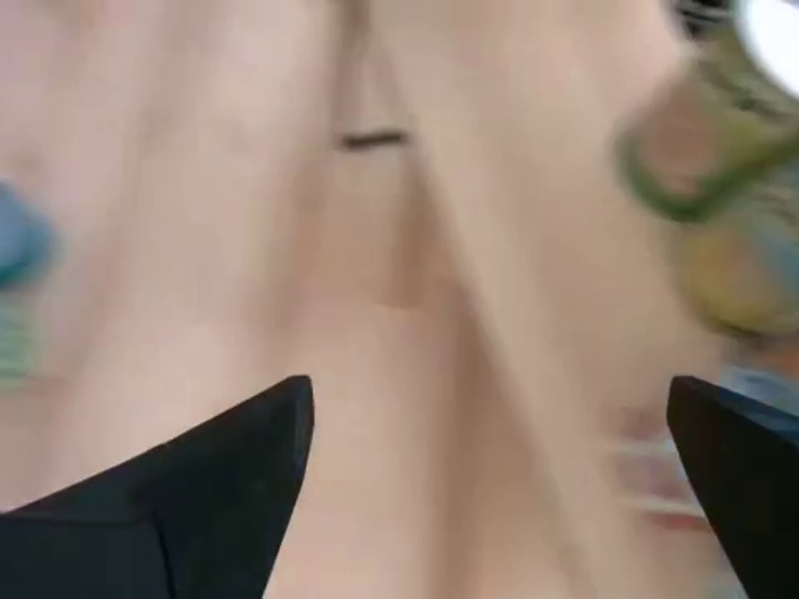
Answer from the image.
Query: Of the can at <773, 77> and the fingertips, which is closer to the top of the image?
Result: The can at <773, 77>
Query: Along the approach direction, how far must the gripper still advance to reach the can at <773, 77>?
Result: 13.5 cm
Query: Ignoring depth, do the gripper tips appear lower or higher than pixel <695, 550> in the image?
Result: Higher
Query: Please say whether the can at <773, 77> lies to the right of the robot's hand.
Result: Yes
